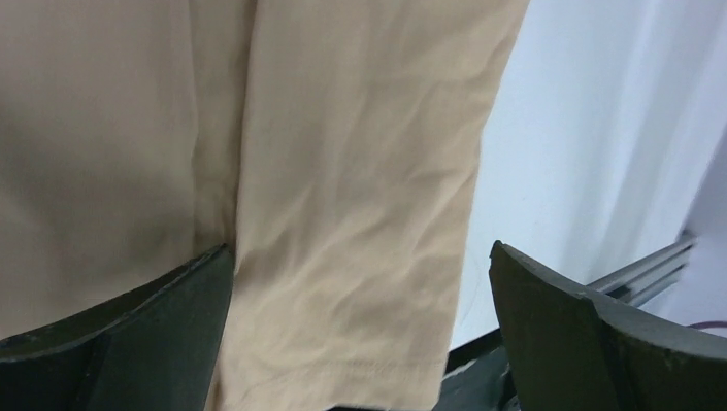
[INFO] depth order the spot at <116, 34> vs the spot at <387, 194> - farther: the spot at <387, 194>
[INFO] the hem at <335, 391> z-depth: 205 mm
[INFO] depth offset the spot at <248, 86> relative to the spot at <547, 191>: -144 mm
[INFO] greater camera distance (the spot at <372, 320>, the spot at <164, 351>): the spot at <372, 320>
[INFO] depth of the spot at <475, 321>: 288 mm
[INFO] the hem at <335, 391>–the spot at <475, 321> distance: 120 mm
